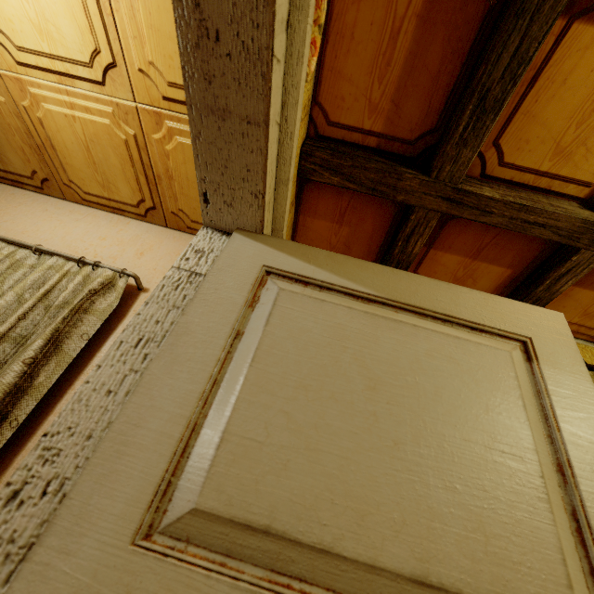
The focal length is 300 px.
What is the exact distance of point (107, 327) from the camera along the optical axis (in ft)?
5.48

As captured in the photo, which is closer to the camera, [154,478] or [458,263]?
[154,478]

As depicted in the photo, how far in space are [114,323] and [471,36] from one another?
6.93 ft

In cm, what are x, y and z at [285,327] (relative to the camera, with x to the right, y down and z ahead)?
(-3, 8, 79)

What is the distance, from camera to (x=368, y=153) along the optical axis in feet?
4.91

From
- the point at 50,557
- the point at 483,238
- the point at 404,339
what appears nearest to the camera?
the point at 50,557

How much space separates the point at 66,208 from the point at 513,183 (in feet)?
9.55

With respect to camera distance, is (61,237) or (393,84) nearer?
(393,84)

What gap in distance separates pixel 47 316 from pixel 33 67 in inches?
52.9

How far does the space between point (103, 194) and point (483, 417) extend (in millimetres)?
2564

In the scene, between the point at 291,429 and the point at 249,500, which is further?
the point at 291,429

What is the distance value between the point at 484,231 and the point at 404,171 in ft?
2.08

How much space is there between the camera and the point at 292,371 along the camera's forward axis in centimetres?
71

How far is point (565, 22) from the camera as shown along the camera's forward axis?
104cm

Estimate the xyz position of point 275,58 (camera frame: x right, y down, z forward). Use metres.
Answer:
(-0.05, -0.53, 0.66)

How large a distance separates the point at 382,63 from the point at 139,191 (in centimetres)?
168

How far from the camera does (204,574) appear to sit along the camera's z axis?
47cm

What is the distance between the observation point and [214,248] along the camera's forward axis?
3.25 ft

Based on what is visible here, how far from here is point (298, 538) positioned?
52 cm

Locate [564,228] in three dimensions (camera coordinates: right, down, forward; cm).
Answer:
(129, -33, 143)

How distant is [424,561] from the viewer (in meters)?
0.52

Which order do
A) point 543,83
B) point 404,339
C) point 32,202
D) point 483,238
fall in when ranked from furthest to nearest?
point 32,202 > point 483,238 > point 543,83 > point 404,339

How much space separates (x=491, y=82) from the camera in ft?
3.65
